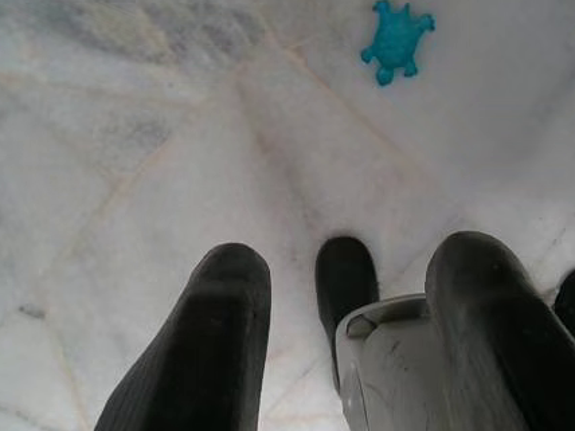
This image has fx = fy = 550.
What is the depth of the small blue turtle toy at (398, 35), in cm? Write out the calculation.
Real span ≈ 9.2 cm
Endpoints: (386, 85), (407, 4)
Apparent span = √((407 − 386)² + (85 − 4)²) = 84 px
Distance = focal length × real span / apparent span = 550 × 9.2 / 84 = 60.2 cm
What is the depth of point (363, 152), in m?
0.634
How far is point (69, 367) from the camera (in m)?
0.655
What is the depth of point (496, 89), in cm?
63.3
